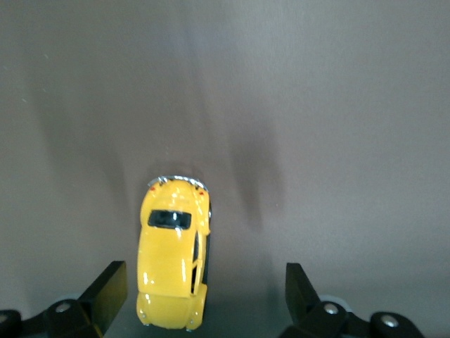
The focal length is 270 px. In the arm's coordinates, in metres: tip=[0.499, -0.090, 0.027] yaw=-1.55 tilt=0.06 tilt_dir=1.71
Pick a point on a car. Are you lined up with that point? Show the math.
Car: pixel (173, 257)
Going straight down, the gripper lands at: (214, 247)
Gap right in the image ≈ -0.021 m
Gap up in the image ≈ 0.007 m (as if seen from straight overhead; perspective puts the point's pixel below the landing spot)
Image right, in the arm's axes = (cos(yaw), sin(yaw)) = (cos(-1.55), sin(-1.55)) = (0.021, -1.000)
Image up, in the arm's axes = (-sin(yaw), cos(yaw)) = (1.000, 0.021)
Move = gap right × image right + gap up × image up = -0.021 × (0.021, -1.000) + 0.007 × (1.000, 0.021) = (0.007, 0.021) m
Goal = tip + move = (0.499, -0.090) + (0.007, 0.021) = (0.506, -0.069) m
Length of the move = √(0.007² + 0.021²) = 0.022 m
Lined up (within 0.02 m)? 0.022 ≥ 0.02, so no
